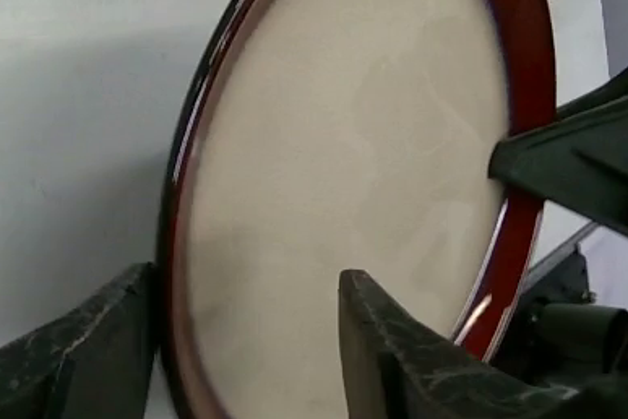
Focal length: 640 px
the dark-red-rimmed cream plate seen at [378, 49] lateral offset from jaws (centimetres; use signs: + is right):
+3.7
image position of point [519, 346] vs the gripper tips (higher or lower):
lower
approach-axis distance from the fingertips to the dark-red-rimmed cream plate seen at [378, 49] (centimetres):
7.7
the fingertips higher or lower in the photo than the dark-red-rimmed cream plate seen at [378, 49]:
lower
